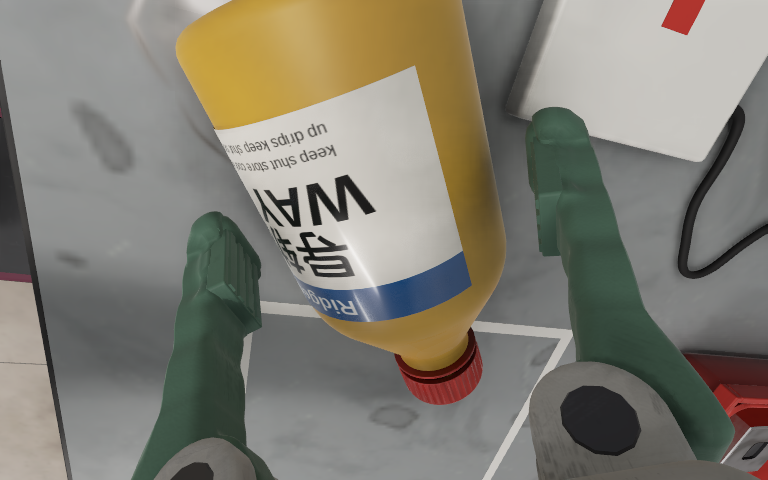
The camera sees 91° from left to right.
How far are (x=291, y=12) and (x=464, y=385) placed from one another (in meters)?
0.158

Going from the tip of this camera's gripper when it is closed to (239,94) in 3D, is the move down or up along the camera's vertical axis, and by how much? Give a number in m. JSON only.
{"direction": "up", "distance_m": 0.019}

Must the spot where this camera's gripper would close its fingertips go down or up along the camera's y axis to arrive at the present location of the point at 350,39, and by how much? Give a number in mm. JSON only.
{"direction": "up", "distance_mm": 28}

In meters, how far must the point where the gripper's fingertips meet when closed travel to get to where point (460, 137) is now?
0.040

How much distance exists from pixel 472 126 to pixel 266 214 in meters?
0.067

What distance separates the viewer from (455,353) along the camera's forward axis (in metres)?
0.168

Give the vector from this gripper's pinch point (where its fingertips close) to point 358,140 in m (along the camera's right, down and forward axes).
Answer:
(-0.004, -0.009, -0.043)

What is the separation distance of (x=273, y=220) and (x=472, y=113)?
6.7cm

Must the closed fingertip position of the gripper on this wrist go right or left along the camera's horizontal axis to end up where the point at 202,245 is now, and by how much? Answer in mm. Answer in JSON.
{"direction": "left", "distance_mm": 57}

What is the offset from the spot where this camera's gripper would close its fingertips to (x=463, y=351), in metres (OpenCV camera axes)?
(0.038, 0.066, 0.037)

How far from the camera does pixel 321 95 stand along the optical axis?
0.087m

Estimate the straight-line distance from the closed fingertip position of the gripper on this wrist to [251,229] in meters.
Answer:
0.083

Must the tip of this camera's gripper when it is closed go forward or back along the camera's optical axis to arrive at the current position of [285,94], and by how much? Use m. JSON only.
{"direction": "back", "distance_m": 0.047}

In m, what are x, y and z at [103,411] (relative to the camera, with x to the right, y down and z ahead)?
(-0.165, 0.101, 0.224)

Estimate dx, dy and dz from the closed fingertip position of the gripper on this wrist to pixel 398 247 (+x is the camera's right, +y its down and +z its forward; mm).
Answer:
(6, 17, -27)

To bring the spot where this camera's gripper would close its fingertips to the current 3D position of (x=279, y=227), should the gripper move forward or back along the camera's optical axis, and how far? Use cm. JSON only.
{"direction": "back", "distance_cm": 1.9}

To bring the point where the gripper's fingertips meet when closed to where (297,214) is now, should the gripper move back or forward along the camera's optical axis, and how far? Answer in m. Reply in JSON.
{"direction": "back", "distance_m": 0.028}

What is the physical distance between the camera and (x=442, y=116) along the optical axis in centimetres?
9.9

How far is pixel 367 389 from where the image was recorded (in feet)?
0.827

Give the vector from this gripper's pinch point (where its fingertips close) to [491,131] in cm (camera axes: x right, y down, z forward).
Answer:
(5.4, -3.7, 4.9)
